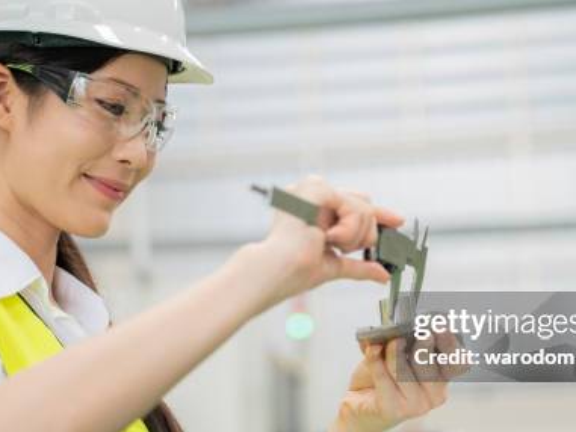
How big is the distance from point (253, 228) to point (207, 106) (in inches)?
68.1

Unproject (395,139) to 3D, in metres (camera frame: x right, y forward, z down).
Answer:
(0.79, 8.43, -0.56)

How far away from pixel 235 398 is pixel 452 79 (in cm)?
347

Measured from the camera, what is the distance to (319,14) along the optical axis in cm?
308

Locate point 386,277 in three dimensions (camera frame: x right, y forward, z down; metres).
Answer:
(0.09, 1.00, 0.05)

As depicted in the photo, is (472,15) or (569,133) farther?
(569,133)

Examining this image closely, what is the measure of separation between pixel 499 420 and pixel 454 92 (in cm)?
245

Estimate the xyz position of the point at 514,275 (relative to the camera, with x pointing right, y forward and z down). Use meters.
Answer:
(1.66, 8.37, 0.44)

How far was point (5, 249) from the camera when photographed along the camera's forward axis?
1.25m

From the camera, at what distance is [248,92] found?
29.6 feet

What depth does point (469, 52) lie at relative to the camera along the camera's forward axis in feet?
28.5

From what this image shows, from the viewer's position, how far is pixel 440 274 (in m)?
8.25

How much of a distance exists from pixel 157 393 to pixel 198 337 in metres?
0.05

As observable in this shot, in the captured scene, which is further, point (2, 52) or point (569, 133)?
point (569, 133)

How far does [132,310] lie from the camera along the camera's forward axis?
6482 millimetres

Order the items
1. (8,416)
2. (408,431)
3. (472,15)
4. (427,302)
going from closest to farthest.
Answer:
1. (8,416)
2. (427,302)
3. (472,15)
4. (408,431)

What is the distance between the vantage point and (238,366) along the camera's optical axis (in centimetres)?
634

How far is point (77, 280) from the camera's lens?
1.45m

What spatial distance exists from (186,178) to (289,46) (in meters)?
1.33

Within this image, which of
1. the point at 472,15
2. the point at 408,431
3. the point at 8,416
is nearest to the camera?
the point at 8,416

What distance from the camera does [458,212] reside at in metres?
8.34

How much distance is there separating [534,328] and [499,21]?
7.75 m

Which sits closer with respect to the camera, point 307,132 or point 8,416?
point 8,416
